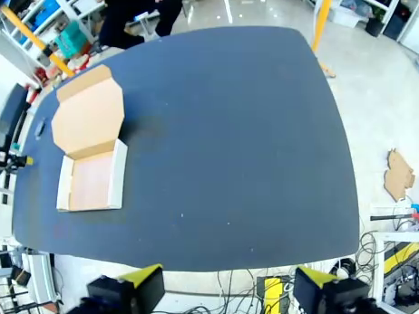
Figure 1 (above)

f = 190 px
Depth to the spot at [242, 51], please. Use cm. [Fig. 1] 47.1 centimeters.
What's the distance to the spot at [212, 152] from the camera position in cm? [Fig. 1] 36.8 centimeters.
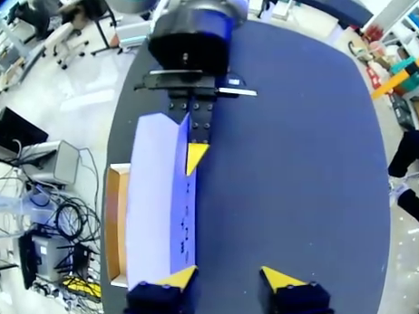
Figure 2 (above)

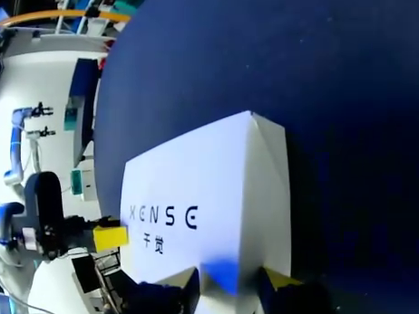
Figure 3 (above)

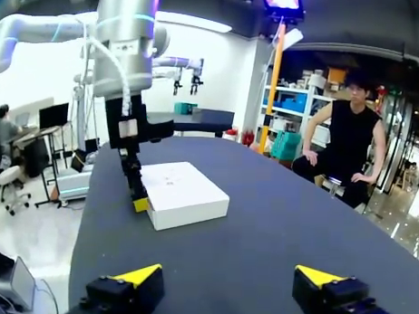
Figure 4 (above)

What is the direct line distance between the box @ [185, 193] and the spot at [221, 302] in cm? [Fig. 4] 19.9 centimeters.
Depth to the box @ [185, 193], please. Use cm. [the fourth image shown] 33.7 centimeters.
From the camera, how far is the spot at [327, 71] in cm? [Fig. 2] 44.4 centimeters.
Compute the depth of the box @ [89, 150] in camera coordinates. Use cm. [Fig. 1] 39.8 centimeters.
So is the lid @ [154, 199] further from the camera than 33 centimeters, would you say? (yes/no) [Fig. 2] No.
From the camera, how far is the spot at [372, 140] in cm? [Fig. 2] 38.4 centimeters.
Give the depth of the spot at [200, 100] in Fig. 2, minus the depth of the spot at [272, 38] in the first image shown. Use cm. -28.6 centimeters.
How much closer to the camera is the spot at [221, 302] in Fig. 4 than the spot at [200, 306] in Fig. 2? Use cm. 8.0 centimeters.
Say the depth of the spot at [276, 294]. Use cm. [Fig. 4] 18.4 centimeters.
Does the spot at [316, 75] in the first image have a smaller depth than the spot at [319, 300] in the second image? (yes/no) No.
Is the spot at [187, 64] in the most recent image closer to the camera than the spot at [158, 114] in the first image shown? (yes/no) No.
